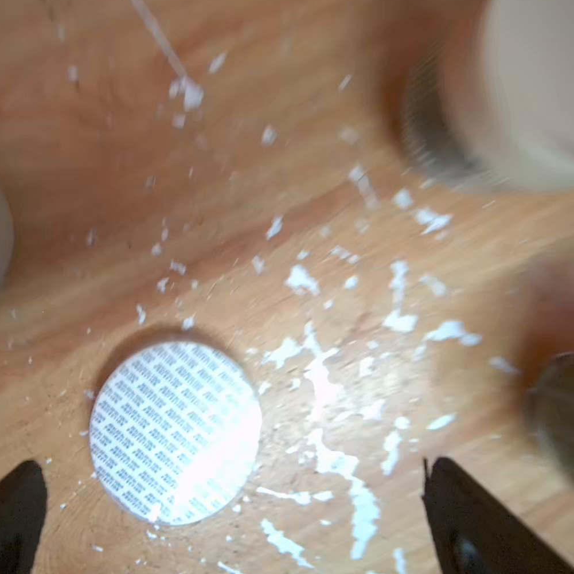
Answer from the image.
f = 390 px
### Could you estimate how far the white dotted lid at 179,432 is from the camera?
about 19.0 centimeters

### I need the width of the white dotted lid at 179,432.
about 8.4 centimeters

